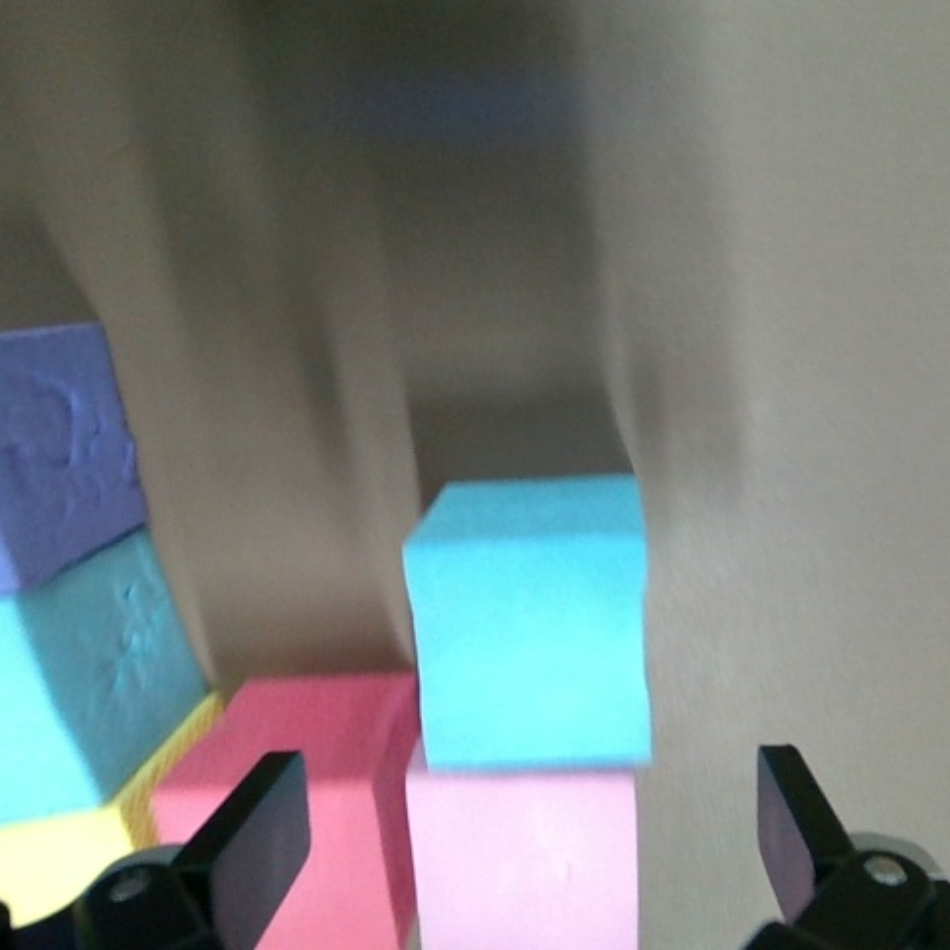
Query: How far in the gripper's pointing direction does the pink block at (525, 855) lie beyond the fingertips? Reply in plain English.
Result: 30 mm along the approach axis.
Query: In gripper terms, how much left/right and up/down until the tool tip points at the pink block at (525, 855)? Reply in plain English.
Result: 4 mm left and 42 mm down should do it.
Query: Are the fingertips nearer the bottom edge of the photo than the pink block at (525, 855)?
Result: No.
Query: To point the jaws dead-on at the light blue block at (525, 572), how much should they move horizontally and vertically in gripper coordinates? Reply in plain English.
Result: To line the gripper up with the light blue block at (525, 572) in its own frame, it should move 3 mm left and 35 mm up.
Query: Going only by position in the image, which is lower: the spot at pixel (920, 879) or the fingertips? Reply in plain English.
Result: In the image, the spot at pixel (920, 879) appears lower than the fingertips.
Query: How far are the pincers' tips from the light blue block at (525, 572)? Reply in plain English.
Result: 41 mm.
